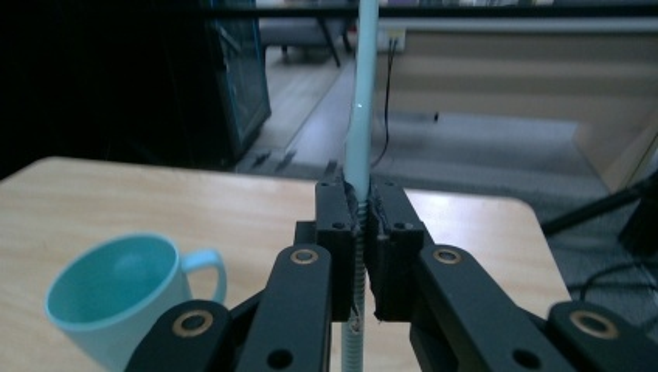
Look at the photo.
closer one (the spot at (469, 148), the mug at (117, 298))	mug at (117, 298)
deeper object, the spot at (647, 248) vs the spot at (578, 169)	spot at (578, 169)
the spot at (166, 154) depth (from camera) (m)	1.55
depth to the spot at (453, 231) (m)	0.41
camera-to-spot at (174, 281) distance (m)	0.24
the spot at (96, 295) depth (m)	0.27
